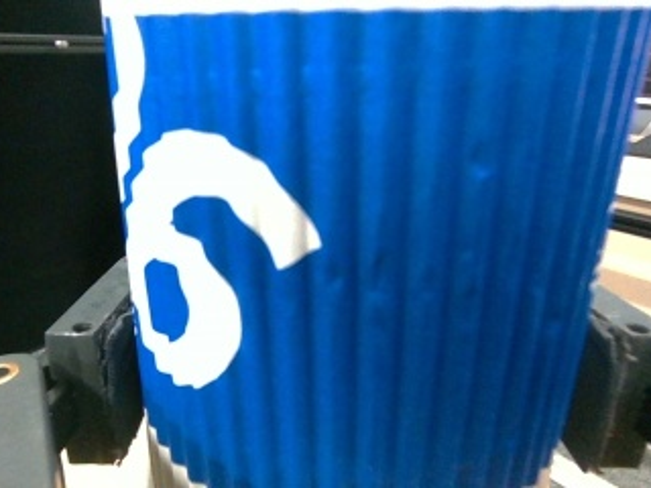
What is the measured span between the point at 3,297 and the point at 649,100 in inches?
80.42

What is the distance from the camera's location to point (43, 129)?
0.967 metres

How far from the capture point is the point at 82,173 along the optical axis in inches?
42.33

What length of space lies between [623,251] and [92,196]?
1.490 m

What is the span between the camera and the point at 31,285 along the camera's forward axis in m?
1.076

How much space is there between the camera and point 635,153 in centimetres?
138.1

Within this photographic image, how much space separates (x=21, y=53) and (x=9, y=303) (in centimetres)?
59.6

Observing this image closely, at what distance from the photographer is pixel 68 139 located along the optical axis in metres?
1.019

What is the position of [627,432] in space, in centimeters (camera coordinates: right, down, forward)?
(4.5, 2.8, 7.0)

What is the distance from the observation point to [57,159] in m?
1.016

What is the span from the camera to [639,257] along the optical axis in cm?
130.6

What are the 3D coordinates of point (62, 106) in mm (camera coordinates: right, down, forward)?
(-613, -320, 981)

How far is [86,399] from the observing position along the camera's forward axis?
2.51 inches

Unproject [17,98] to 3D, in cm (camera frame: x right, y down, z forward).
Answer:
(-66.5, -31.4, 90.2)

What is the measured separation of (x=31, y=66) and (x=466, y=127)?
114.0 centimetres

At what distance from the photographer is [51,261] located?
1094 millimetres
